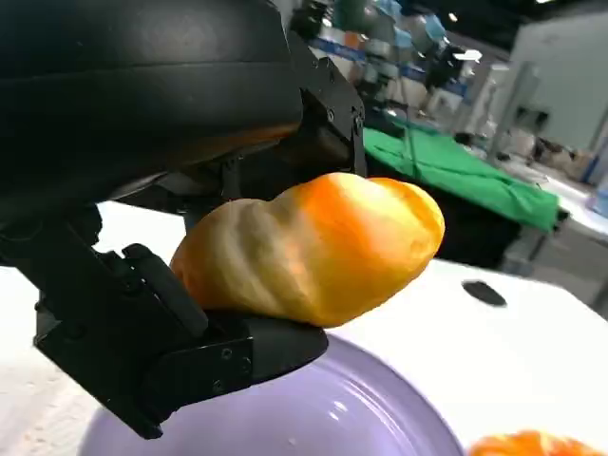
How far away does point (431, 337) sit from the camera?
370mm

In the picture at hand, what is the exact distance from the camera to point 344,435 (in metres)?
0.231

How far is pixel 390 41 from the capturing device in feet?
3.364

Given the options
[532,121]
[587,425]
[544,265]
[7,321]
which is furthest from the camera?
[532,121]

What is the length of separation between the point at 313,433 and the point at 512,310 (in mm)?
362

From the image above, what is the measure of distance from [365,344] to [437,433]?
0.356ft

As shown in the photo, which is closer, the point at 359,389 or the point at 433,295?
the point at 359,389

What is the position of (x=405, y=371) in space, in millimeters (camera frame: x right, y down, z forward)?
(80, 119, 310)

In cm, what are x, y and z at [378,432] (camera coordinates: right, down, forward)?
(4.4, 13.0, 23.7)

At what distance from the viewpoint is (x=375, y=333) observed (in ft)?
1.146

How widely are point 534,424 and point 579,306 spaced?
34.8 centimetres

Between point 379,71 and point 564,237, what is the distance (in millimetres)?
648

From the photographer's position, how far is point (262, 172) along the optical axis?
70.6 cm

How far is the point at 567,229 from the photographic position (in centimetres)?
78.7

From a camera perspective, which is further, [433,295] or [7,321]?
[433,295]

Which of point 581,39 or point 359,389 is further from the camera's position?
point 581,39

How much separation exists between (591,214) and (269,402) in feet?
3.222

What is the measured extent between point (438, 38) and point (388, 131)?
0.430m

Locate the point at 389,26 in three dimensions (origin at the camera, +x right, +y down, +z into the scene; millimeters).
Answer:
(216, -553, 1005)

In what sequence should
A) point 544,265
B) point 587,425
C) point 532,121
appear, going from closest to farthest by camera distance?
point 587,425
point 544,265
point 532,121

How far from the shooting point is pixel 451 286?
1.620 feet

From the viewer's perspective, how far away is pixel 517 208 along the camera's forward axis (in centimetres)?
74.1

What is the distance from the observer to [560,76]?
3.450ft
